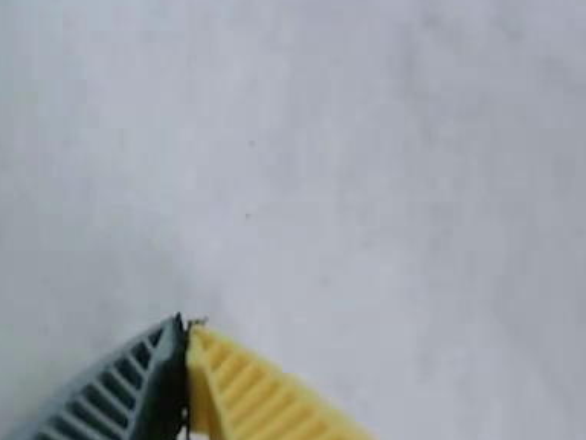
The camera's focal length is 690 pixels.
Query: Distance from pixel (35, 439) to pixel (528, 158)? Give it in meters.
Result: 0.130 m
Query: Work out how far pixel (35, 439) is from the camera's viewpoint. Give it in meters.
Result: 0.094 m
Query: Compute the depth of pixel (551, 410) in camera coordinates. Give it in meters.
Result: 0.160 m
